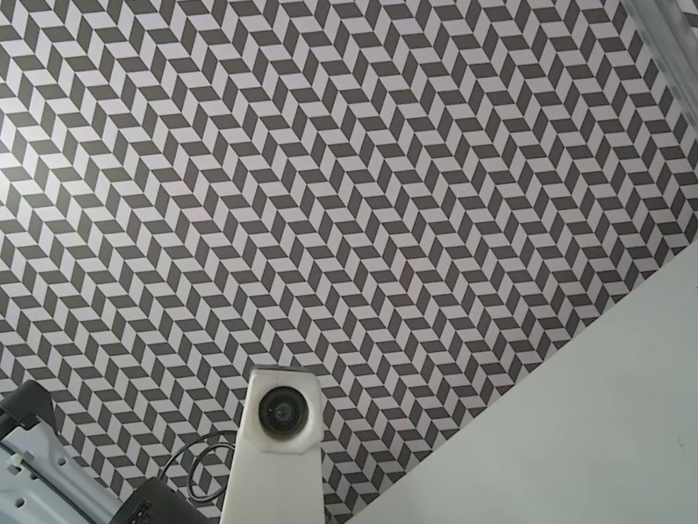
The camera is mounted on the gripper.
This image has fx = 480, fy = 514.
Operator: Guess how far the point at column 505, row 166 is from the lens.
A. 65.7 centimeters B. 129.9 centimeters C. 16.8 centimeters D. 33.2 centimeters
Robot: A
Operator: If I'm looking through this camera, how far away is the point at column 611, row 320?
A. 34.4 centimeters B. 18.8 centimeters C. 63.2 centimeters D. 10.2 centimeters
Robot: C
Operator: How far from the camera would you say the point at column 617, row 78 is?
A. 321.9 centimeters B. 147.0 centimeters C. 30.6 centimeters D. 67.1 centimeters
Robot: D
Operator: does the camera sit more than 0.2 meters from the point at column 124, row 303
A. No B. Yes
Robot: B
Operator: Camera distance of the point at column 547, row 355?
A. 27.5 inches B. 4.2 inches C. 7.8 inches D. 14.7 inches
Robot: A
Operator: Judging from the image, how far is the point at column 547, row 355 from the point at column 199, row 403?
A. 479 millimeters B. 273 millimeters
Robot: A
